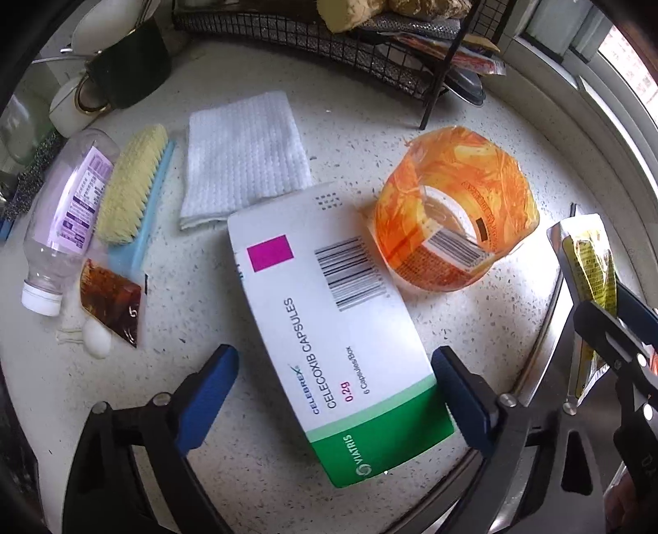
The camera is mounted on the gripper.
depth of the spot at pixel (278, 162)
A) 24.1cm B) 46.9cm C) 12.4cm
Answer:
C
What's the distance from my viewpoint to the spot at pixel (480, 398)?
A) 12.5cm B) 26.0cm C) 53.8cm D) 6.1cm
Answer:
D
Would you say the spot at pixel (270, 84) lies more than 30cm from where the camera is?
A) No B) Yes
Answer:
A
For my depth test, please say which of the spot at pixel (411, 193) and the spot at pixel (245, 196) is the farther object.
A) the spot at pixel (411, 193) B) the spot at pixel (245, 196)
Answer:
B
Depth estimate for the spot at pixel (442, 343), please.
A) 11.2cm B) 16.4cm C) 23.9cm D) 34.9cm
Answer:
A
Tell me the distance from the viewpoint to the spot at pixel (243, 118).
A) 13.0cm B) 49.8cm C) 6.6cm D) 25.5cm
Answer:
A
